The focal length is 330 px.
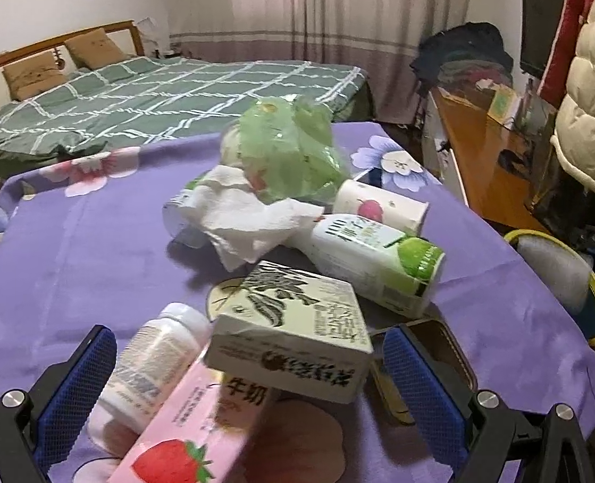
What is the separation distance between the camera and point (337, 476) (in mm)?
155

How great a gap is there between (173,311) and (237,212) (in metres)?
0.12

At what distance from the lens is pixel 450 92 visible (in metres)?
1.75

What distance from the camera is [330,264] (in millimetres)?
262

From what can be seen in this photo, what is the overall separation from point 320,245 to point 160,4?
358.7 cm

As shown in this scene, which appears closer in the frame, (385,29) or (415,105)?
(385,29)

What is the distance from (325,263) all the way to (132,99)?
5.294 ft

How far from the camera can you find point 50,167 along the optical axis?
380 millimetres

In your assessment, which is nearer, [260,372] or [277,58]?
[260,372]

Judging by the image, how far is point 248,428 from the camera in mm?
142

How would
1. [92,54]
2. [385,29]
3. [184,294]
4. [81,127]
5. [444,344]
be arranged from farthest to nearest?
[385,29], [92,54], [81,127], [184,294], [444,344]

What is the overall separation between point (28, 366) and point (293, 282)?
21.8 centimetres

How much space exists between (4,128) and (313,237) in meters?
1.90

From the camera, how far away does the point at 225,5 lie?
2545 millimetres

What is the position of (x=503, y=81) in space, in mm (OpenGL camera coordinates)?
(1423, 1029, -1662)

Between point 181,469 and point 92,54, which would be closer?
point 181,469

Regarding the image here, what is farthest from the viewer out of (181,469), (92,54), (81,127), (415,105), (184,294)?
(415,105)

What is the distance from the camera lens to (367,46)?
8.167ft

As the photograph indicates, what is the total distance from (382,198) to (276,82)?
150.0 centimetres

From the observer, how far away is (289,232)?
0.27 m

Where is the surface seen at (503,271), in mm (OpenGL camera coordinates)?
(221, -31, -295)

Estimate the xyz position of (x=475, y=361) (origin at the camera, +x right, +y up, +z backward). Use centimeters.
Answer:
(14.5, -9.3, -22.0)

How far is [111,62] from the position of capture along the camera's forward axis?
1.97m
